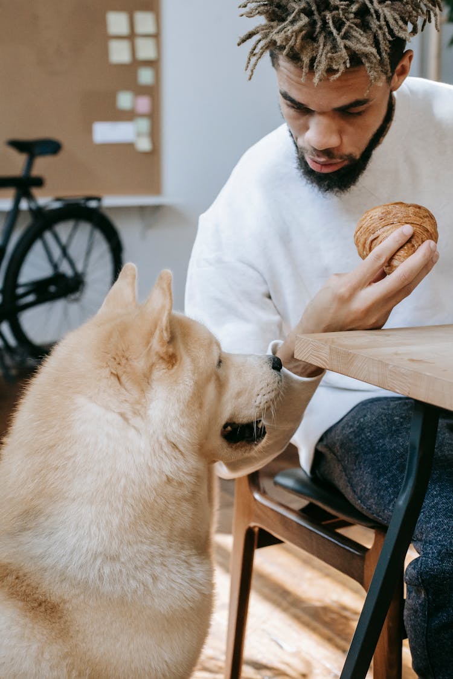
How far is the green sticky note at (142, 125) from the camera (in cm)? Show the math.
Endpoints: (142, 117), (142, 134)
Actual size ≈ 10.2 cm
Size in pixels = 134 - 117 = 17 px
Focal length ≈ 730 px
Distance = focal length * actual size / size in pixels = 730 * 10.2 / 17 = 438.0 cm
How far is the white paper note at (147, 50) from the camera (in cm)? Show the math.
Endpoints: (145, 36), (145, 61)
Actual size ≈ 13.6 cm
Size in pixels = 61 - 36 = 25 px
Distance = focal length * actual size / size in pixels = 730 * 13.6 / 25 = 397.1 cm
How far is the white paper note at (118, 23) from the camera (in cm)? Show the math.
Endpoints: (118, 11), (118, 36)
Actual size ≈ 13.6 cm
Size in pixels = 36 - 11 = 25 px
Distance = focal length * actual size / size in pixels = 730 * 13.6 / 25 = 397.1 cm
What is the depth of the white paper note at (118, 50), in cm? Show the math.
Endpoints: (120, 38), (120, 64)
Actual size ≈ 14.3 cm
Size in pixels = 64 - 38 = 26 px
Distance = focal length * actual size / size in pixels = 730 * 14.3 / 26 = 401.5 cm
